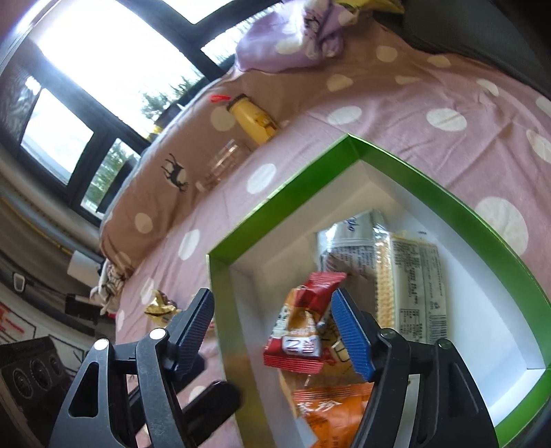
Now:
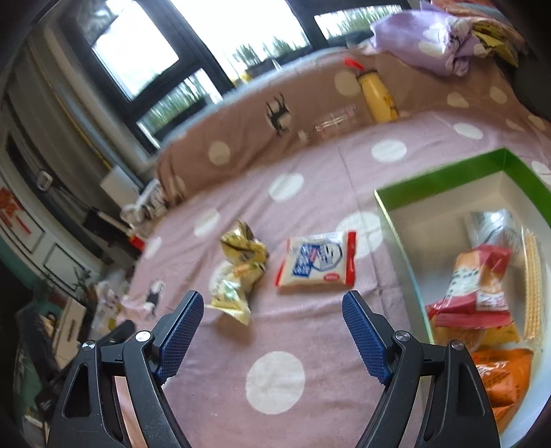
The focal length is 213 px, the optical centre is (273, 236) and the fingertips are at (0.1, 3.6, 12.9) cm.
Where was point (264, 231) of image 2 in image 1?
[179, 291]
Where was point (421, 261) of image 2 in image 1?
[271, 300]
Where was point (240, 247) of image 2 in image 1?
[158, 313]
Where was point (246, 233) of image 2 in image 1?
[161, 299]
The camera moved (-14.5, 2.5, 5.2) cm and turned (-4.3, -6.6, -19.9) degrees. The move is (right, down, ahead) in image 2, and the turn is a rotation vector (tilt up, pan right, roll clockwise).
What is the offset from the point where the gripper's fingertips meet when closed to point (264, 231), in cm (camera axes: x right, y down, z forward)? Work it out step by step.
Match in image 1: (179, 291)
Lens distortion: too large to triangulate
Depth by eye ≈ 34.7 cm
Right of the camera = (x - centre x) · depth / focal length = (264 - 273) · 34.7 / 213 = -1.5 cm
Down from the camera = (y - centre y) · depth / focal length = (231 - 236) · 34.7 / 213 = -0.8 cm
Offset = (right, down, depth) - fingertips = (-1.5, -0.8, 34.7) - (0.1, 3.6, 12.9) = (-1.6, -4.4, 21.8) cm
Is that point where the fingertips would close? no
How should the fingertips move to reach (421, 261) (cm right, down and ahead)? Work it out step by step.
Match in image 1: (271, 300)
Lens distortion: too large to triangulate
Depth by eye ≈ 18.6 cm
Right of the camera ≈ 15.7 cm
Down from the camera ≈ 2.7 cm
Offset = (right, down, depth) - fingertips = (15.7, 2.7, 18.6) - (0.1, 3.6, 12.9) = (15.6, -0.9, 5.7) cm
Is that point where the fingertips would close? no
